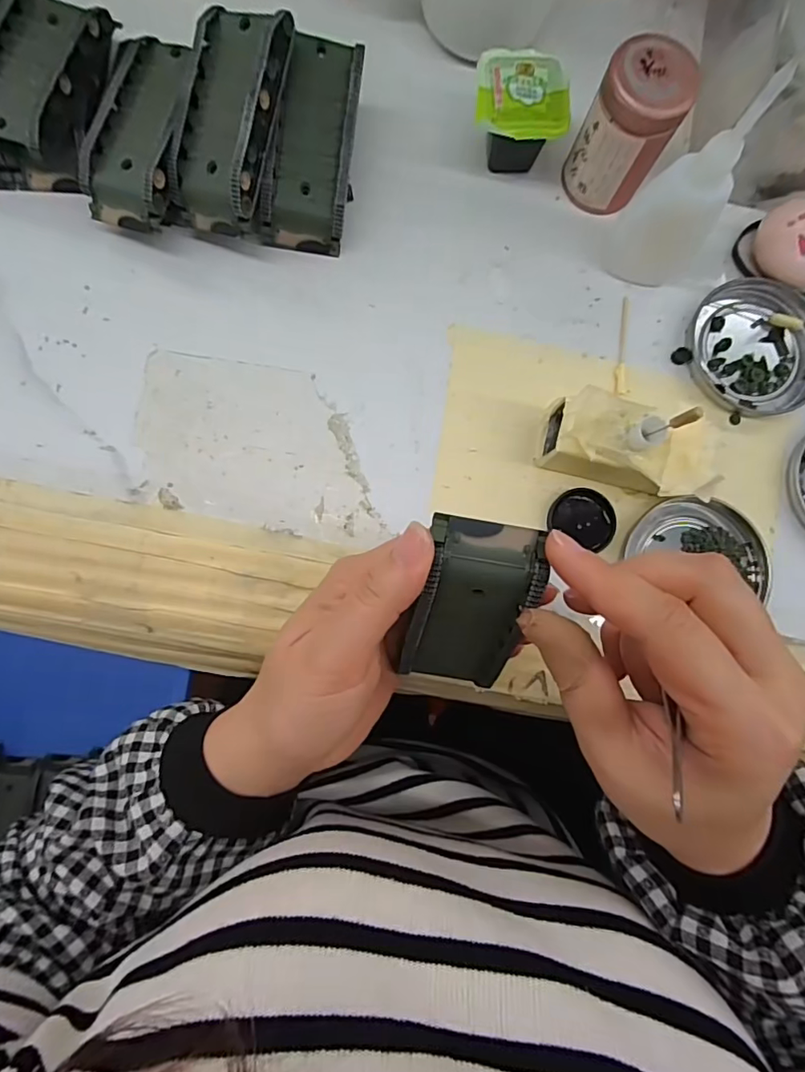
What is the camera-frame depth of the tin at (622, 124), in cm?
27.5
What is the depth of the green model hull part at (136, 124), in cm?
27.3
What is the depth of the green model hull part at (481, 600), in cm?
20.6
